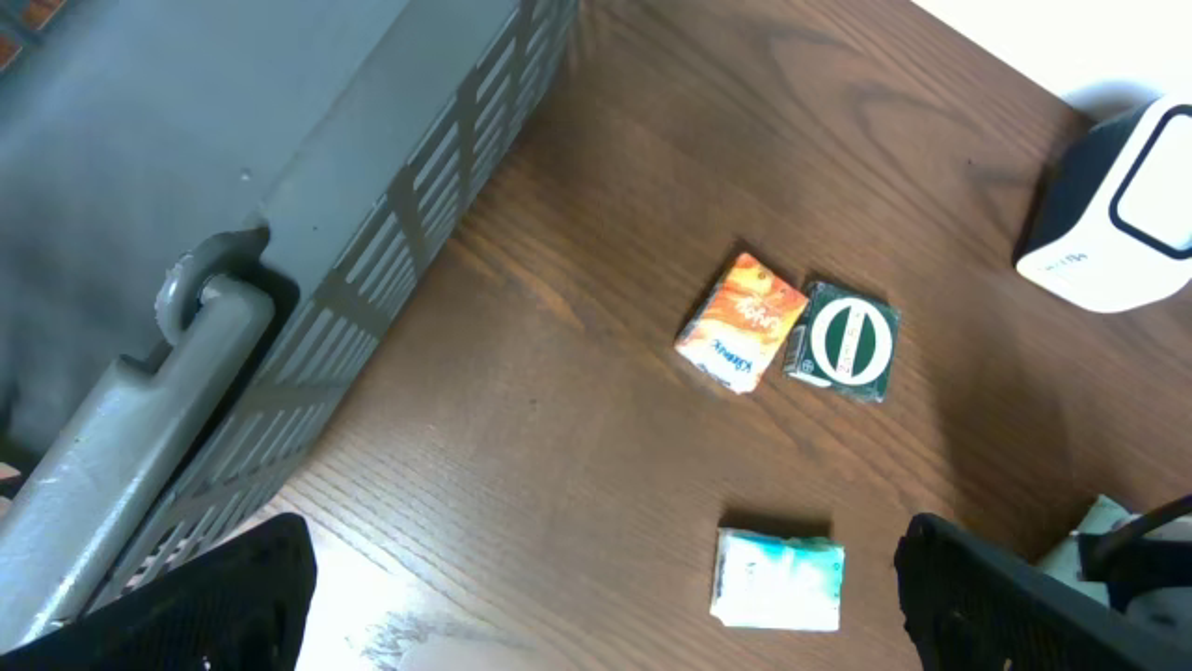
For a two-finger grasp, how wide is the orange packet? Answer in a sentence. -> My estimate is 53 mm.
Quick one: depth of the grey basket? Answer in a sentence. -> The camera is 144 mm from the grey basket.
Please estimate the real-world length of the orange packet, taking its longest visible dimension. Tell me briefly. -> 74 mm end to end.
